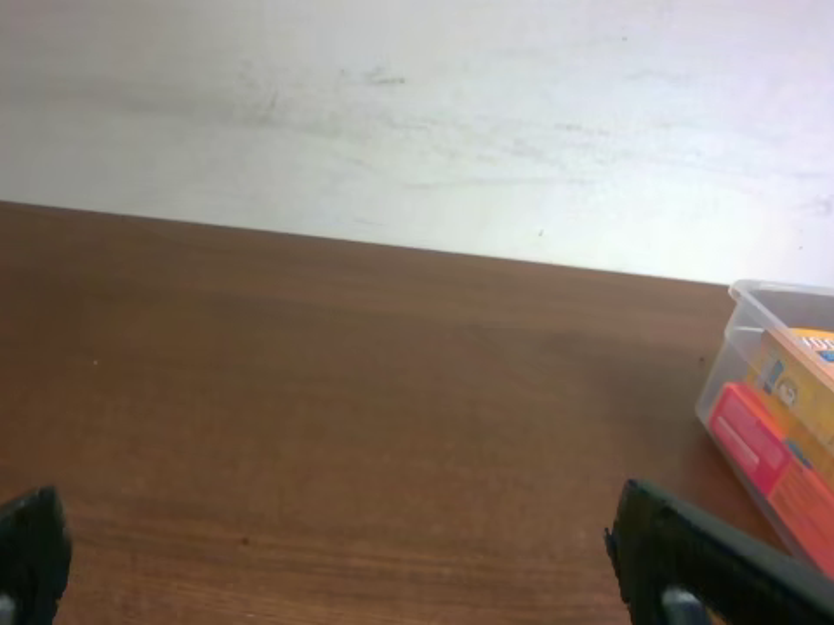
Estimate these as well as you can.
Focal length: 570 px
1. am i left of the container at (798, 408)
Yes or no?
yes
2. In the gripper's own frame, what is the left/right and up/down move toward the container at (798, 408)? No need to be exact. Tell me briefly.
The gripper should go 26 cm right and 12 cm down.
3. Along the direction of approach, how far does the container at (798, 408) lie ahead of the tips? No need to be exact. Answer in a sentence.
The fingertips would come level with the container at (798, 408) after a forward move of 20 cm.
